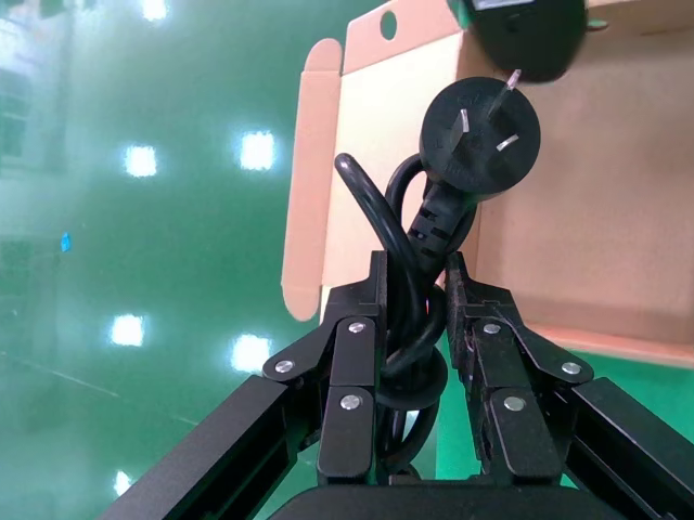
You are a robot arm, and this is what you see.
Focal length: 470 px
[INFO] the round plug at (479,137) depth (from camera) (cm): 15.9
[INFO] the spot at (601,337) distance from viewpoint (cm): 32.2
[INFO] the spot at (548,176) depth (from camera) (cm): 35.3
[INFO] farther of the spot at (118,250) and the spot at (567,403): spot at (118,250)
